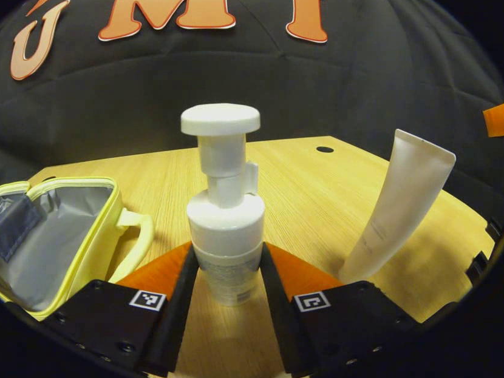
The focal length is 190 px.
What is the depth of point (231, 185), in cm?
9.6
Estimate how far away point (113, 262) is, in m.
0.201
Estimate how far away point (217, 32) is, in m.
0.414
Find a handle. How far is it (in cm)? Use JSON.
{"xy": [132, 219], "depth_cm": 22.9}
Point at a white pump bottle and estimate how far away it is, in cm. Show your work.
Pixel: (226, 209)
Opposite edges: (187, 206), (263, 202)
Size in the image = √((263 - 187)² + (206 - 202)²) = 76 px
Real size ≈ 4.3 cm
Distance = focal length · real size / size in the image = 190 · 4.3 / 76 = 10.8 cm
